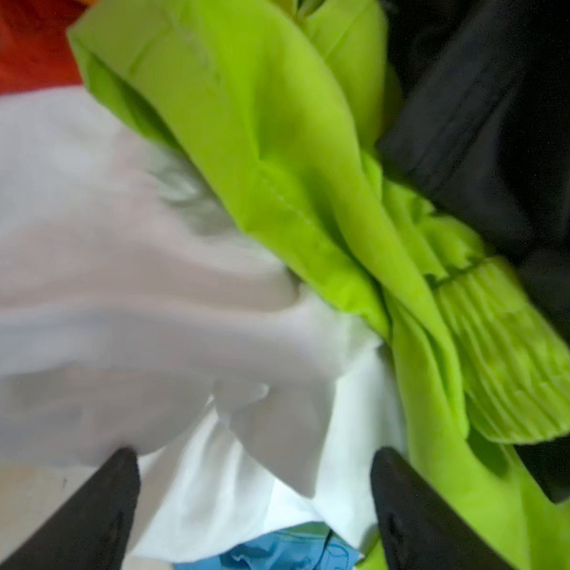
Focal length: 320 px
- By how much should the gripper move forward to bring its tips level with the cloth located at column 307, row 551?
- 3.7cm
- Determine the lateral and vertical displacement of the end effector required to align it with the green garment located at column 256, row 84 in the gripper's frame.
- 0.2cm right / 9.3cm up
- Along the hand's own axes, what displacement gets it to the black garment located at column 550, row 130?
- 7.1cm right / 8.4cm up / 2.0cm forward
